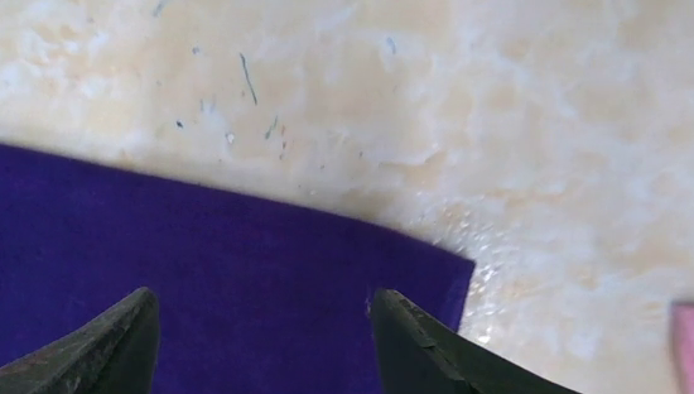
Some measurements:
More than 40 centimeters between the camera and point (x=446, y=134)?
Nope

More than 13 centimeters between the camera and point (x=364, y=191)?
Yep

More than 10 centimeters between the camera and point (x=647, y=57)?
Yep

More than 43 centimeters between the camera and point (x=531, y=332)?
Nope

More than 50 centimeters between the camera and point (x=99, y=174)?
Nope

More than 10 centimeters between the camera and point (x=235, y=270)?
Yep

